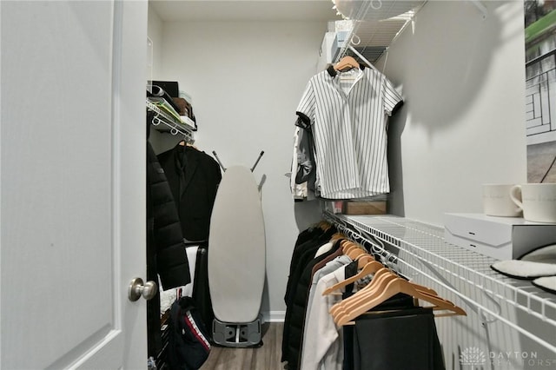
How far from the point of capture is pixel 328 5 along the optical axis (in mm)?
2117

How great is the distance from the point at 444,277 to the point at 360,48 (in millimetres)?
1405

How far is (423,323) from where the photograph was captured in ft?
2.27

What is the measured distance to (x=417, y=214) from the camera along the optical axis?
1.30 meters

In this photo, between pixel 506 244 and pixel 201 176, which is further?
pixel 201 176

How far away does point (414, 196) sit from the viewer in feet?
4.35

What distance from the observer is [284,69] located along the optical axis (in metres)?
2.30

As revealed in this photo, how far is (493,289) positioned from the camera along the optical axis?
0.70 m

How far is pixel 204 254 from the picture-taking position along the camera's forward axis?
2.04m

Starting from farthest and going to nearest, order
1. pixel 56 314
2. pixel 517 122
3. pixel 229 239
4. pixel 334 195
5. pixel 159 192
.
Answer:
pixel 229 239 > pixel 334 195 > pixel 159 192 > pixel 517 122 > pixel 56 314

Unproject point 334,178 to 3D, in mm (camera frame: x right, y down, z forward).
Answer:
(321, -37, 1491)

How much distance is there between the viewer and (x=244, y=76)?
2.31 meters

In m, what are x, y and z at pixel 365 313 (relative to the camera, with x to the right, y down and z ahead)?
(0.24, 0.35, 0.70)

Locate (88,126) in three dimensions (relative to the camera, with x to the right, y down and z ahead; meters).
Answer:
(-0.43, -0.13, 0.59)

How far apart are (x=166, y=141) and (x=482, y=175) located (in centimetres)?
223

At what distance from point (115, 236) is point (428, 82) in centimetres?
138

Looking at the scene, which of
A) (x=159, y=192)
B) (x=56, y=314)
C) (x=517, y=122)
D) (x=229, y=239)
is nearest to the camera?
(x=56, y=314)

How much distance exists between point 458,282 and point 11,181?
1.21 meters

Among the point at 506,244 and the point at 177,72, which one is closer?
the point at 506,244

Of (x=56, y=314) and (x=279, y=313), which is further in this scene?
(x=279, y=313)

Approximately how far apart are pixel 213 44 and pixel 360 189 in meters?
1.85

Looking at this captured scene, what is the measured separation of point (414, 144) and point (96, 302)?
142cm

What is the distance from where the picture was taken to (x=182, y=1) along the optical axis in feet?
6.85
